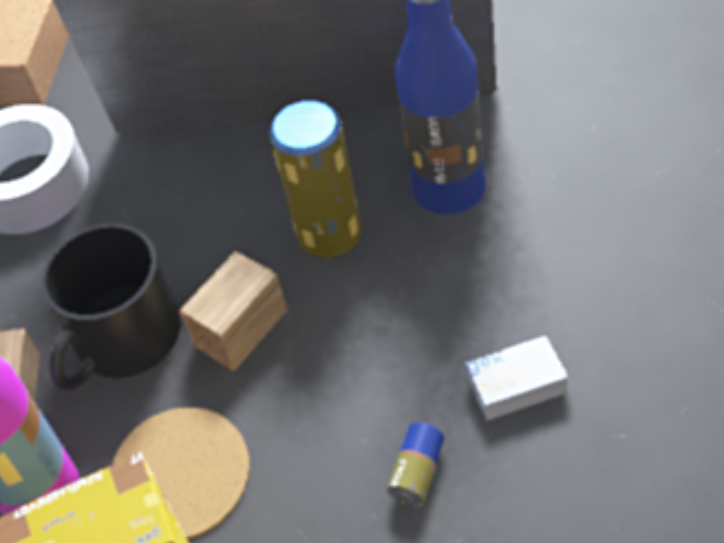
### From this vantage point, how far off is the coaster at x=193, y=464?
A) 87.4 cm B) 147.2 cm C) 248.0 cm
A

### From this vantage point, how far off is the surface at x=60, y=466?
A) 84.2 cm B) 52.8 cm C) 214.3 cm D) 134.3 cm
A

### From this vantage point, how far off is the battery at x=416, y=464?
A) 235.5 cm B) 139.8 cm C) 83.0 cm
C

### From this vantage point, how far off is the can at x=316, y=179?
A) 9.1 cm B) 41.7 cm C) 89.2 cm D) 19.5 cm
C

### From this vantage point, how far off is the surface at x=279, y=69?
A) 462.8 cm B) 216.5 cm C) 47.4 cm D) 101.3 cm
D

